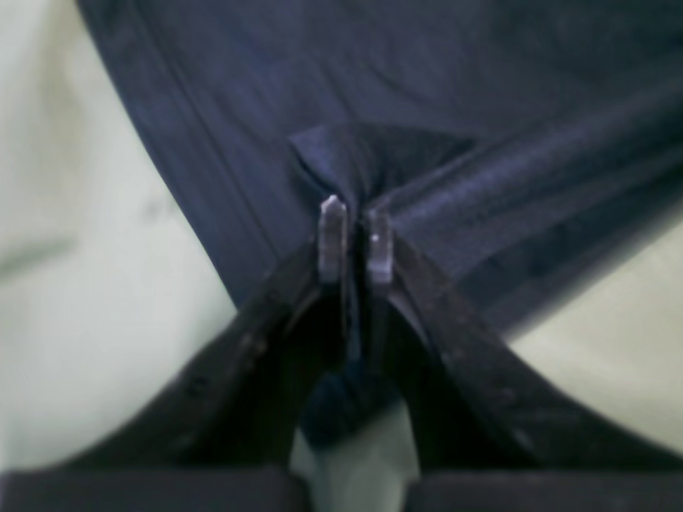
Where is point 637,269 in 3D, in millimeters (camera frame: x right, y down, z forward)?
(128, 6, 161)

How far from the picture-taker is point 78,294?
15.1 centimetres

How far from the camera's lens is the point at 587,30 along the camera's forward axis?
0.191m

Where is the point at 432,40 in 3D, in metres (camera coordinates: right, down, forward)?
(0.044, -0.104, 0.184)

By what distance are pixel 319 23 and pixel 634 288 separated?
0.187 metres

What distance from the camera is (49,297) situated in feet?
0.494

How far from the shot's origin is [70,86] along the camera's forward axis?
0.571ft

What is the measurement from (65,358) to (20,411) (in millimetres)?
22

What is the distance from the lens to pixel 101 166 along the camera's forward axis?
165 millimetres

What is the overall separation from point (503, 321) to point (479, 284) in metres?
0.017

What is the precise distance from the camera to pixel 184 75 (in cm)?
17.5

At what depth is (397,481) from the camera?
0.136m

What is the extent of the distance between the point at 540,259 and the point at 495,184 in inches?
1.42

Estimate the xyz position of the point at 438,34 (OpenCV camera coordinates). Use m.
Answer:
(0.047, -0.107, 0.185)

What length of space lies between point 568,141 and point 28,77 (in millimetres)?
237

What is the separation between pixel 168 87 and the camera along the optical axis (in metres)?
0.173

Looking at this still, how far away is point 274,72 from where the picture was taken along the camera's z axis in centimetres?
17.7

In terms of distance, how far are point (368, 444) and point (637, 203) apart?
153 millimetres
